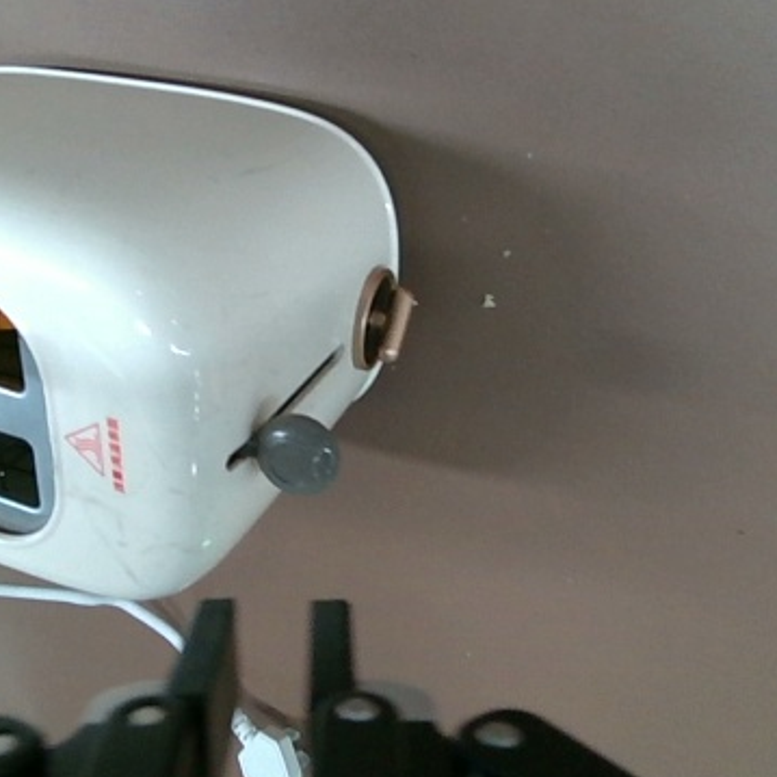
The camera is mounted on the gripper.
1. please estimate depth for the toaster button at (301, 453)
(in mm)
It's roughly 226 millimeters from the lens.
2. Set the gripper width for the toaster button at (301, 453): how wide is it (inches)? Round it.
I'd put it at 1 inch.
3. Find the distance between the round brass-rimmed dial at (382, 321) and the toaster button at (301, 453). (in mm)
The distance is about 99 millimeters.
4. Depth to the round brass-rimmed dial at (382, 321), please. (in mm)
Close to 313 millimeters.
